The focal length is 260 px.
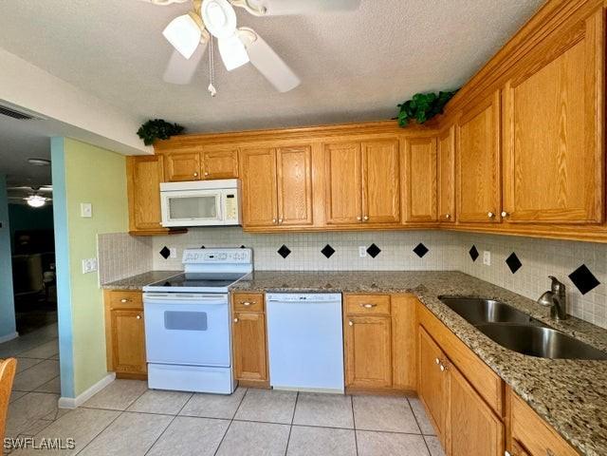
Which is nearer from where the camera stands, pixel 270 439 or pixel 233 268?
pixel 270 439

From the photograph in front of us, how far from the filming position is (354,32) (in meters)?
1.33

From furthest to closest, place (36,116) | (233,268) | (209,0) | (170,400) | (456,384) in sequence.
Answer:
(233,268) > (170,400) > (36,116) > (456,384) > (209,0)

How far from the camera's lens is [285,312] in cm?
213

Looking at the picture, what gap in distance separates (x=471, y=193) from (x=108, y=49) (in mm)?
2314

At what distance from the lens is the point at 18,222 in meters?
8.01

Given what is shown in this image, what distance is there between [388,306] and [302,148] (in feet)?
5.05

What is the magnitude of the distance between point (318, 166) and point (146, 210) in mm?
1793

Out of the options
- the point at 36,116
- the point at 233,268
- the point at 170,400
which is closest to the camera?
the point at 36,116

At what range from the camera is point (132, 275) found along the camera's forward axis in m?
2.69

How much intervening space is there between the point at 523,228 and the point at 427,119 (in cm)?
114

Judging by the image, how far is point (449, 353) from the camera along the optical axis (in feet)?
4.70

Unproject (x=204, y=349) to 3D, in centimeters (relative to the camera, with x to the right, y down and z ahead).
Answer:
(-83, 102, 219)

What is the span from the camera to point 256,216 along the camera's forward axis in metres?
2.46

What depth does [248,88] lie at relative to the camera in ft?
6.01

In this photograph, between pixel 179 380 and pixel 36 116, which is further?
pixel 179 380

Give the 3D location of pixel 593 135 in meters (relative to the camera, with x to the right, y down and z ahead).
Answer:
(1.00, -0.32, 0.90)

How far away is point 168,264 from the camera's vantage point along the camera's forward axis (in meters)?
2.96

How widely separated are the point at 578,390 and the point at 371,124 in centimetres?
203

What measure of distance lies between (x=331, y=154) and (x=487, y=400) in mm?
1943

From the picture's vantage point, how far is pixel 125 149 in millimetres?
2410

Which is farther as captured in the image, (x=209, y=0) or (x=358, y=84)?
(x=358, y=84)

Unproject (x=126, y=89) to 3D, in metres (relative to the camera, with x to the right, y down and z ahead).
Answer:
(-1.25, -0.98, 1.84)
